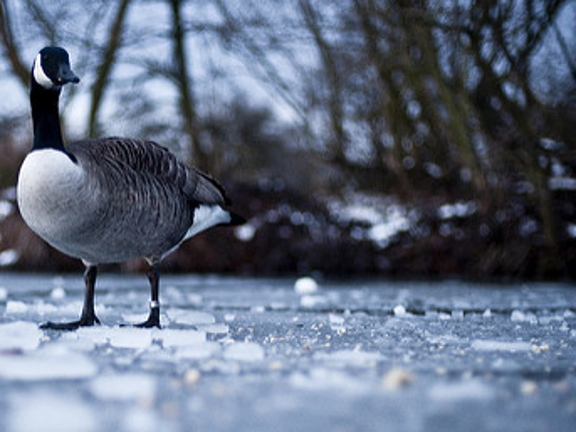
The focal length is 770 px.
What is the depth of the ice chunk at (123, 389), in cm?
207.1
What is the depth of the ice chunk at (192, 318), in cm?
446.9
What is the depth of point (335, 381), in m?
2.211
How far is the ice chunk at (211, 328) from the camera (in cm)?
379.7
